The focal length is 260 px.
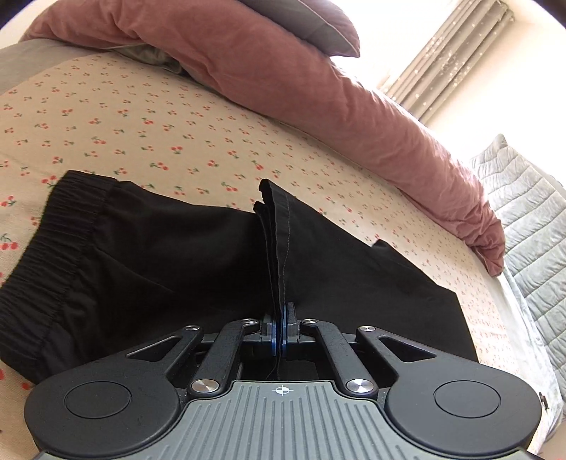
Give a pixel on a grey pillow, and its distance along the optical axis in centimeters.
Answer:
[307,21], 41.2 centimeters

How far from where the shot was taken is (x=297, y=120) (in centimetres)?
47.3

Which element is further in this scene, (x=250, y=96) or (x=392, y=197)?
(x=392, y=197)

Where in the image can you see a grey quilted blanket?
(530, 212)

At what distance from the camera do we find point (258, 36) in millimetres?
364

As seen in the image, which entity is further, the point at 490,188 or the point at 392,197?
the point at 490,188

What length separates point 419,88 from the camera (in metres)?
1.930

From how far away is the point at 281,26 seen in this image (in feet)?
1.421

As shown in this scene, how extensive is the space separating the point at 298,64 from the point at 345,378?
0.501m

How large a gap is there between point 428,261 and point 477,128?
2075mm

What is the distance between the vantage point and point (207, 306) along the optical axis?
6.20 inches

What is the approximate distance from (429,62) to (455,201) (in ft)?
6.525

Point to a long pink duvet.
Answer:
(318, 88)

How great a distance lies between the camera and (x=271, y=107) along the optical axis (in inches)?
17.68

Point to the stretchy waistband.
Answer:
(53, 240)

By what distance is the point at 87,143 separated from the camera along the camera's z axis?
0.201 meters

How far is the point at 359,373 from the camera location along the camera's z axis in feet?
0.214

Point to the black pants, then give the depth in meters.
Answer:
[177, 254], 0.161 meters

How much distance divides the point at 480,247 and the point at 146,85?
1.197m

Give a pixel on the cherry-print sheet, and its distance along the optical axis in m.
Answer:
[141, 123], 0.266 m

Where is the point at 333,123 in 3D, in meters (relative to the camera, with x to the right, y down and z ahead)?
(0.097, -0.240, 0.478)

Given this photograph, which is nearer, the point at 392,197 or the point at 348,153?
the point at 348,153

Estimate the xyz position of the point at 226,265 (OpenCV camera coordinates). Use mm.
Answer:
(-39, 13, 175)
